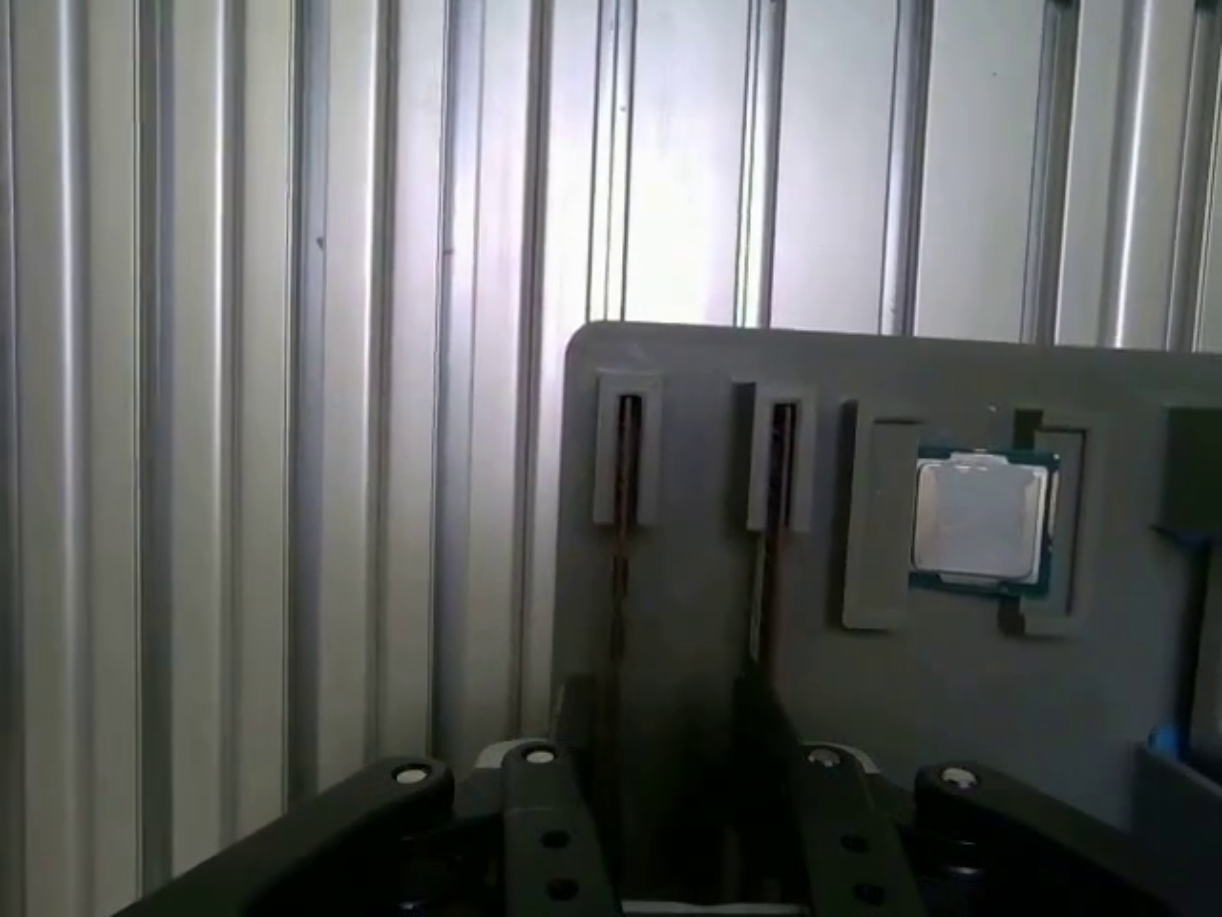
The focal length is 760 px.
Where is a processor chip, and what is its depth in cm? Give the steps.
Pixel: (982, 520)
Endpoints: (979, 594), (988, 451)
Span in the image = √((988 - 979)² + (594 - 451)²) = 143 px
Real span ≈ 3.7 cm
Distance = focal length × real span / span in the image = 760 × 3.7 / 143 = 19.7 cm
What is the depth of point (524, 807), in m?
0.10
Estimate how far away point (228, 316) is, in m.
0.20
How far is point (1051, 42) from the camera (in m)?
0.20
